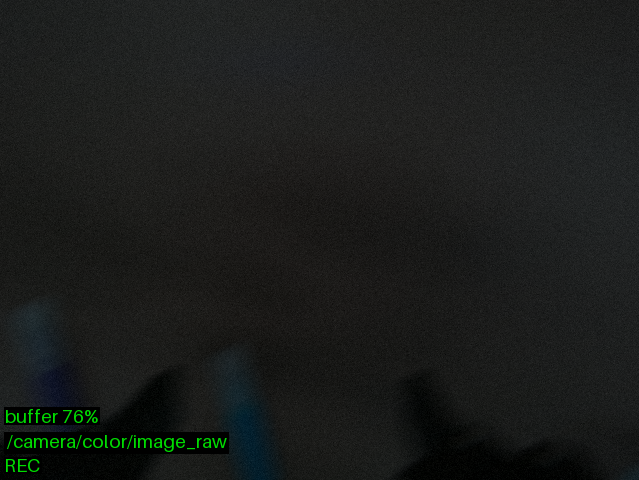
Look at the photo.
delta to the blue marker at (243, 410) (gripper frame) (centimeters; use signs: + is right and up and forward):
(-3.2, -4.1, 4.8)
